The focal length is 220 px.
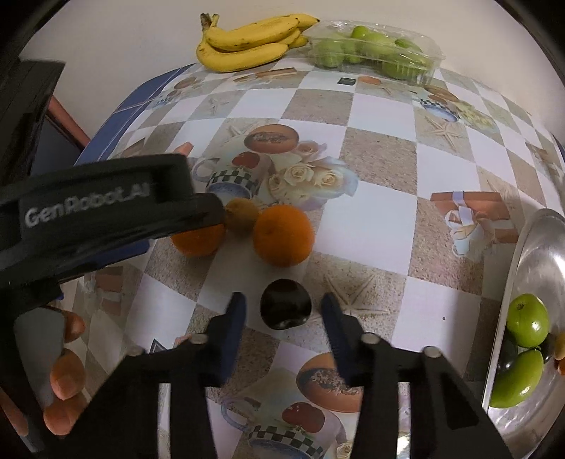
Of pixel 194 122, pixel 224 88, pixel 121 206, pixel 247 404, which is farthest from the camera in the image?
pixel 224 88

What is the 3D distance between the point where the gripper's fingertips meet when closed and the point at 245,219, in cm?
5.7

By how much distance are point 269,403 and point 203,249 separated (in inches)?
4.29

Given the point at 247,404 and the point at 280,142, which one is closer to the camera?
the point at 247,404

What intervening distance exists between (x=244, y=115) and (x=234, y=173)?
0.083 m

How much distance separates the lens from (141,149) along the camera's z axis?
0.237 meters

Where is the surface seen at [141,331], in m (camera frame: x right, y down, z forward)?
(-0.117, 0.074, 0.142)

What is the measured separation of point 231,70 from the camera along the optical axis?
0.870 feet

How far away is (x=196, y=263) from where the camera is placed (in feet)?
0.505

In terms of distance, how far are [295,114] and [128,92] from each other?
66.0 cm

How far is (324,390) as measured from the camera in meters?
0.106

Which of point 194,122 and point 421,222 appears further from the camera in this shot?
point 194,122

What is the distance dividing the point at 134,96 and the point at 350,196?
627 millimetres

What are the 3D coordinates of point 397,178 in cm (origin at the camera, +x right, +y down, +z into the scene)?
(8.8, -4.9, 14.3)

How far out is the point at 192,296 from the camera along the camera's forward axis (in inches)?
5.72

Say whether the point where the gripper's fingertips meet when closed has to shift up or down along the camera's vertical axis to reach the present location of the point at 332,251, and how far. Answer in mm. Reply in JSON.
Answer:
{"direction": "up", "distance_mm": 31}

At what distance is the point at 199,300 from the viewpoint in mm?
143

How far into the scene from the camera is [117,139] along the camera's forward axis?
0.286m

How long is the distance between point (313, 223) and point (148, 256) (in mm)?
144

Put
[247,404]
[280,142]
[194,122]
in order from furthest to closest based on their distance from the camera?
[194,122], [280,142], [247,404]

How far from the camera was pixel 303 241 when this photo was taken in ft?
0.384

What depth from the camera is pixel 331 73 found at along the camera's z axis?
210mm

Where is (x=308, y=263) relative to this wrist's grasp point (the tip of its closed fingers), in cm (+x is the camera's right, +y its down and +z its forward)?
(1.6, -2.3, 0.8)

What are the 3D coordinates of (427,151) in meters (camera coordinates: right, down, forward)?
(0.127, -0.079, 0.145)

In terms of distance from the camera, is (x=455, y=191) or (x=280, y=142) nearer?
(x=455, y=191)

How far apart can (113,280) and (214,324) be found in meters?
0.163

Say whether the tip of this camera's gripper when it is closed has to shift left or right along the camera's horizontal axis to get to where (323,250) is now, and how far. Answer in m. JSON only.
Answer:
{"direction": "right", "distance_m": 0.026}
